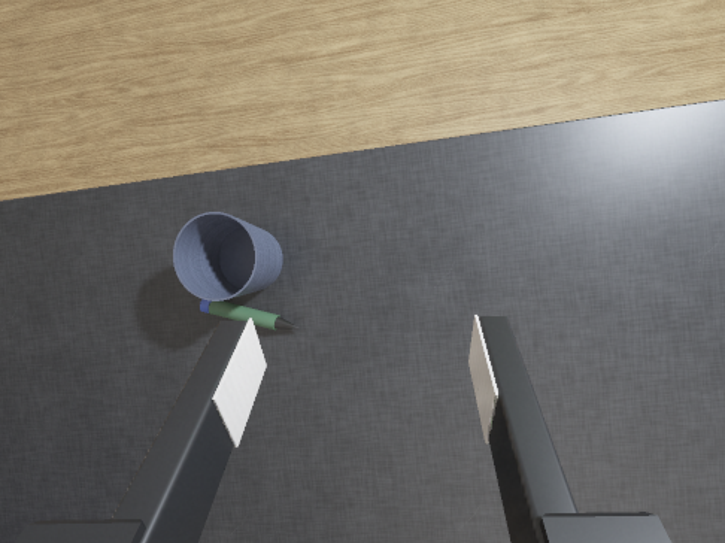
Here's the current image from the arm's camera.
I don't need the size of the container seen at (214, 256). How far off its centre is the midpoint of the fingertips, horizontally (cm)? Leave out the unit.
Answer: 20.1
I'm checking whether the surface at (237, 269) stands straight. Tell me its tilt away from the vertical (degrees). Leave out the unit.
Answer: 90
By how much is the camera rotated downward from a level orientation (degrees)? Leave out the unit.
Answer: 79
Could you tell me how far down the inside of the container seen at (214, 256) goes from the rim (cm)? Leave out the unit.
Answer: 7.0
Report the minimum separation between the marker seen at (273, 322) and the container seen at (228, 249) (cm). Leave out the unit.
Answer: 1.7
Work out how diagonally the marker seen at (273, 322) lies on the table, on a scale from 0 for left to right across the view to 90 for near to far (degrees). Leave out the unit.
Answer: 13
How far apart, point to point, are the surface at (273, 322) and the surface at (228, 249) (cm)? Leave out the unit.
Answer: 10.2
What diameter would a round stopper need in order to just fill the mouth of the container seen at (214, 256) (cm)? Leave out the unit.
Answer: 8.4
